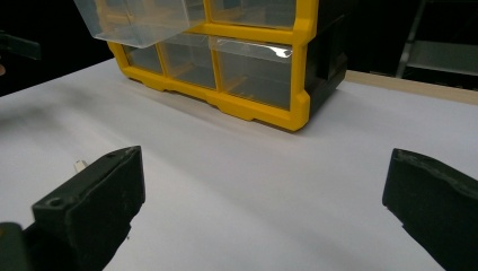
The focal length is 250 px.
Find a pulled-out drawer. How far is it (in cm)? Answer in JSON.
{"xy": [140, 19], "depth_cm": 24.3}
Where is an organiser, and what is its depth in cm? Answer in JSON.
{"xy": [254, 62], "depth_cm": 29.5}
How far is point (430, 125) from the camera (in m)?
0.287
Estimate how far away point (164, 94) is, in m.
0.426
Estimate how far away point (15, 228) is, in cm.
5.0
